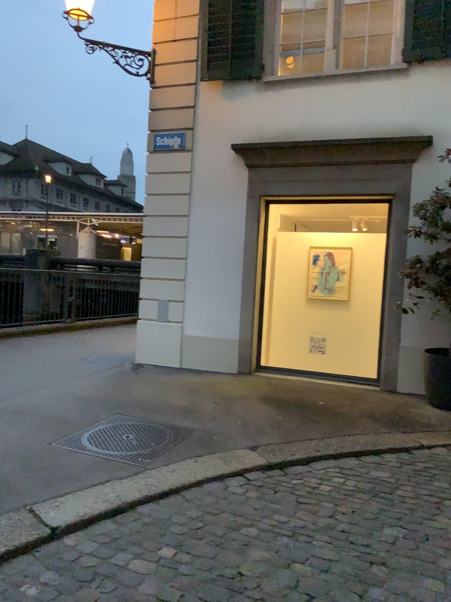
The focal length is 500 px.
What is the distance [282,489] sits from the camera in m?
3.07

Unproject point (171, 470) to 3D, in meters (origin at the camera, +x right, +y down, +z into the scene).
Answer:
(-0.35, 1.15, 3.25)

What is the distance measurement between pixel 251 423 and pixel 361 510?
1.52m

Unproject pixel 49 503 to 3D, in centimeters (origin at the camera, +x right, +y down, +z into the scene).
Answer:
(-97, 116, 276)

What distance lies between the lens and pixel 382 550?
7.92 feet

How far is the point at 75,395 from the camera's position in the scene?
4.72 metres

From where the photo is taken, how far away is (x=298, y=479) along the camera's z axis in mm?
3211

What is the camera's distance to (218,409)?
459cm

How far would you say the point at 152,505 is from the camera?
282 centimetres

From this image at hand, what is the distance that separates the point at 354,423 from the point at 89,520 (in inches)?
99.1

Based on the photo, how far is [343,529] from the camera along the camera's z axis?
261 cm

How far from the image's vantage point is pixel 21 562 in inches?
91.0

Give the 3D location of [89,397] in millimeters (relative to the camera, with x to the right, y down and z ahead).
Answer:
(-1273, 968, 4684)

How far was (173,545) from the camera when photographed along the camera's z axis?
244cm

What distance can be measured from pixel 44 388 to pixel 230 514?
2797mm
